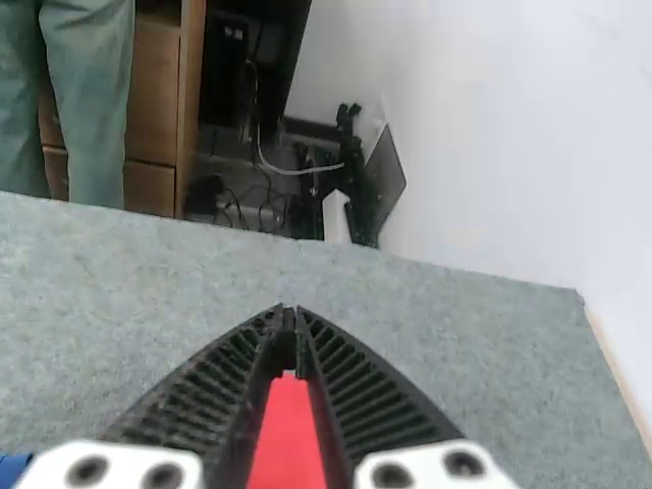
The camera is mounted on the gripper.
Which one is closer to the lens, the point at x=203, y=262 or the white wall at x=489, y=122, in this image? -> The point at x=203, y=262.
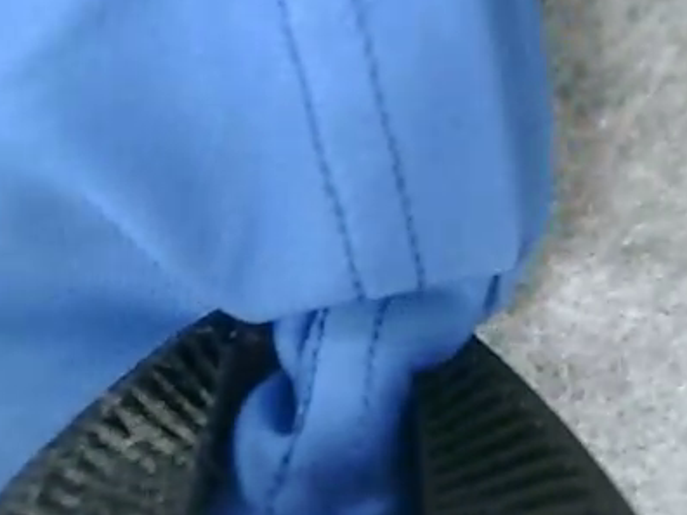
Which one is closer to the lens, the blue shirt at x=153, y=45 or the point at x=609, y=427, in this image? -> The blue shirt at x=153, y=45.
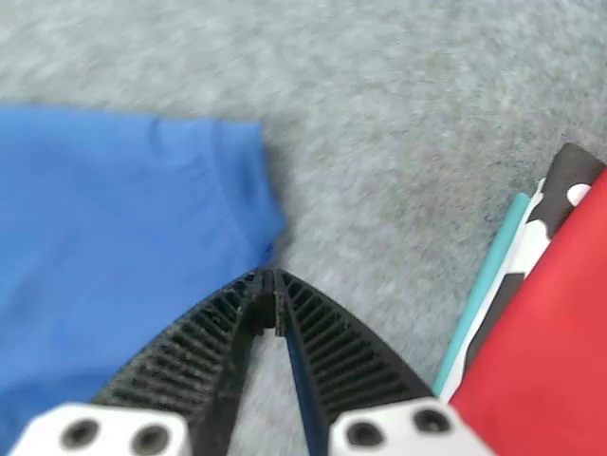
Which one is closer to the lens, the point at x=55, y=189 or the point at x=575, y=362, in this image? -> The point at x=575, y=362.
